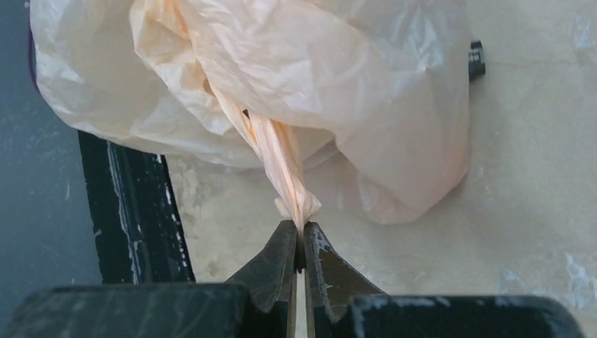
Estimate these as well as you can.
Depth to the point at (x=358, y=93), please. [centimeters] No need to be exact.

It's about 14 centimeters away.

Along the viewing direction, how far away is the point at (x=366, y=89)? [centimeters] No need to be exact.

Looks like 14 centimeters.

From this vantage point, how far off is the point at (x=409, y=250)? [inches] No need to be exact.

11 inches or so.

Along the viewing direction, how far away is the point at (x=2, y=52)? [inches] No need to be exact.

It's about 22 inches away.

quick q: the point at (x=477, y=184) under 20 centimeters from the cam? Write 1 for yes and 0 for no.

0

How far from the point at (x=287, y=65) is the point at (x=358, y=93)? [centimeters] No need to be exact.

~3 centimeters

